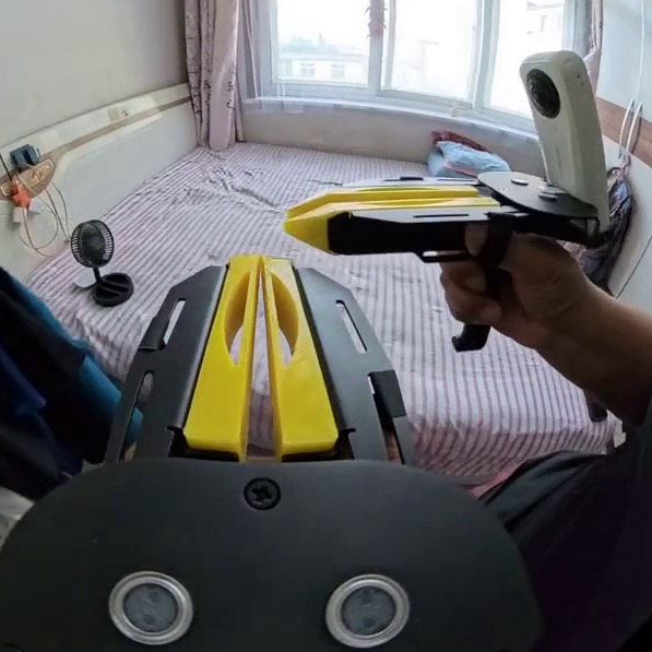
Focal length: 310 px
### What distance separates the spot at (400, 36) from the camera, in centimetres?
~193.5 cm.

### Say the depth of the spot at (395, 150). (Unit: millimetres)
~2471 mm.

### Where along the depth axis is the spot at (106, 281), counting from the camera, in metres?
~1.143 m.

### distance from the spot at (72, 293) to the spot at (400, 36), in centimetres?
~320.9 cm.

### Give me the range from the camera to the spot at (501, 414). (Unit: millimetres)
~1022 mm.

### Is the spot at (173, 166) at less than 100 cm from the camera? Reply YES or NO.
NO.

